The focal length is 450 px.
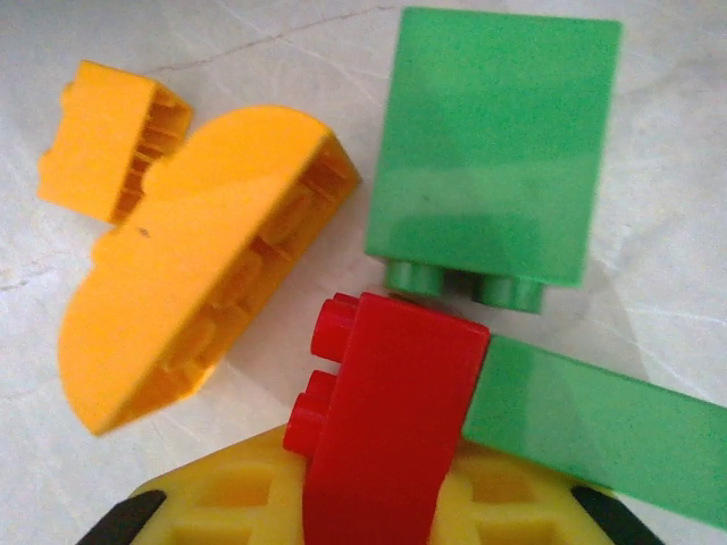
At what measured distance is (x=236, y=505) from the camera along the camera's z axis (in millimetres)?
69

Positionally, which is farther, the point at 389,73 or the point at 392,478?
the point at 389,73

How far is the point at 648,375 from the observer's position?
3.48 inches

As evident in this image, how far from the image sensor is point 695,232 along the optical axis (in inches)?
3.46

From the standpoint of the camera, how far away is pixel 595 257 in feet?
0.298

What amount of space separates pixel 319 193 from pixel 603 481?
0.221 ft

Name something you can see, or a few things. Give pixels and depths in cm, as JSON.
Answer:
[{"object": "long green lego", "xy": [591, 426], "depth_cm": 6.3}, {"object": "half-round orange lego", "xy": [194, 295], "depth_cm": 7.1}, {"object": "small orange lego", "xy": [108, 153], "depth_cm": 9.2}, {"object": "red lego", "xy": [392, 397], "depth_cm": 6.4}, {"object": "square green lego", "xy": [494, 149], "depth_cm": 6.4}]

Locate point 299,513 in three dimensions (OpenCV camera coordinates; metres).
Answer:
(-0.008, 0.031, 0.058)

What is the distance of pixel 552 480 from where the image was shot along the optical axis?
0.064 m

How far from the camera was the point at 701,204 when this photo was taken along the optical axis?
88mm

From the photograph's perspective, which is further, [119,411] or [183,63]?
[183,63]

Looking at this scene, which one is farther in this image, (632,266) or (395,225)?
(632,266)

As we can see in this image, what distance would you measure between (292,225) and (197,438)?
56 millimetres

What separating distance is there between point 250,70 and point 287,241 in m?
0.044

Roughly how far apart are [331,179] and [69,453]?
0.093 meters

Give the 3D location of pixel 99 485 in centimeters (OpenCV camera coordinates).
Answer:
(-6.2, 5.1, 10.7)

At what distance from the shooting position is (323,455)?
6.4cm

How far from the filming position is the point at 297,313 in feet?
0.329
